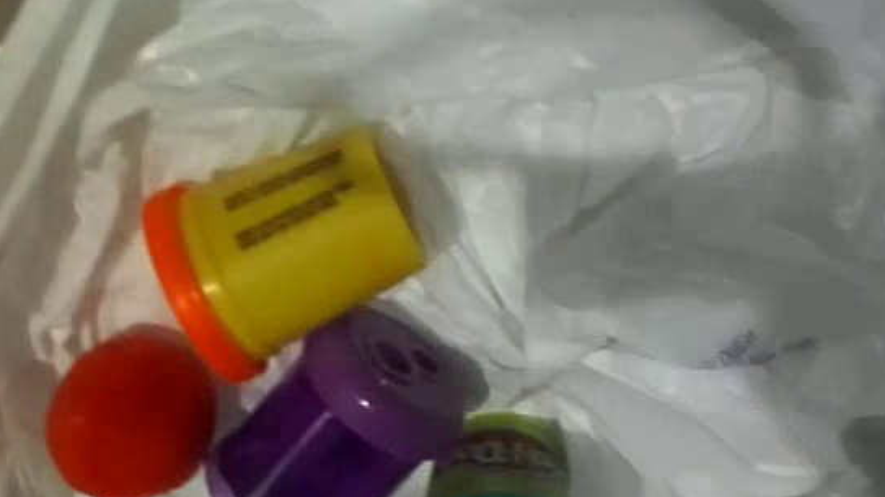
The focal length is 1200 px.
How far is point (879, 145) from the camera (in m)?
0.284
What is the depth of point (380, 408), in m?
0.288
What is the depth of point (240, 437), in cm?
31.3
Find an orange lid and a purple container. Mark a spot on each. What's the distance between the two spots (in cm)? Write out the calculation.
Orange lid: pixel (222, 352), depth: about 27.9 cm
Purple container: pixel (359, 417), depth: about 28.8 cm
Difference in the image plane: about 3.5 cm
Depth difference = 28.8 - 27.9 = 0.9 cm
Straight-line distance = sqrt(difference in the image plane^2 + depth difference^2) = sqrt(3.5^2 + 0.9^2) = 3.6 cm
